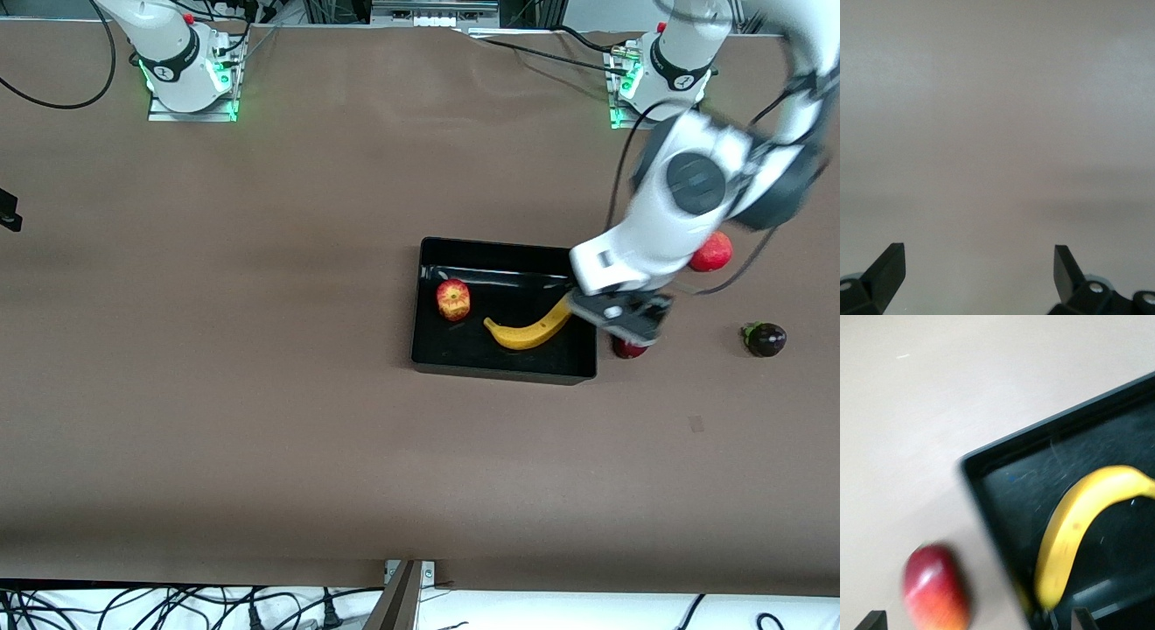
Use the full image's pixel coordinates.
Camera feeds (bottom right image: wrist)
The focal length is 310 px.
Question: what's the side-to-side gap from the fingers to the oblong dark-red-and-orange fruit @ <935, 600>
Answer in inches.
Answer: Left: 2.3 in.

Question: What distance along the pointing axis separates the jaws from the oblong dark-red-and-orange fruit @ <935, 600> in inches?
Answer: Around 6.0 in.

